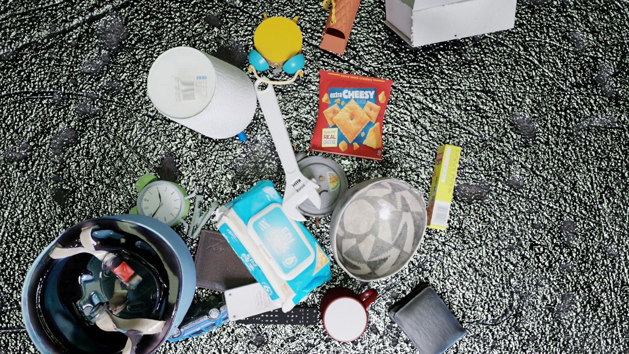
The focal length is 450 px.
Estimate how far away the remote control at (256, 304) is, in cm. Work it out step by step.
Edge pixels: (227, 312), (280, 299)
Physical span across the line of sight ≈ 9.1 cm
Span in pixels = √((280 − 227)² + (312 − 299)²) = 55 px
Depth = focal length × physical span / span in pixels = 450 × 9.1 / 55 = 74.5 cm
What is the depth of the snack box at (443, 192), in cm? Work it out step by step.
Edge pixels: (450, 145), (435, 228)
Physical span across the line of sight ≈ 15.0 cm
Span in pixels = √((450 − 435)² + (228 − 145)²) = 84 px
Depth = focal length × physical span / span in pixels = 450 × 15.0 / 84 = 80.4 cm
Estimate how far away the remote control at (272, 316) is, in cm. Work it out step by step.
Edge pixels: (236, 320), (317, 322)
Physical span across the line of sight ≈ 14.0 cm
Span in pixels = √((317 − 236)² + (322 − 320)²) = 81 px
Depth = focal length × physical span / span in pixels = 450 × 14.0 / 81 = 77.8 cm
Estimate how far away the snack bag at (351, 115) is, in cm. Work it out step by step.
Edge pixels: (356, 74), (345, 156)
Physical span across the line of sight ≈ 14.4 cm
Span in pixels = √((356 − 345)² + (156 − 74)²) = 83 px
Depth = focal length × physical span / span in pixels = 450 × 14.4 / 83 = 78.1 cm
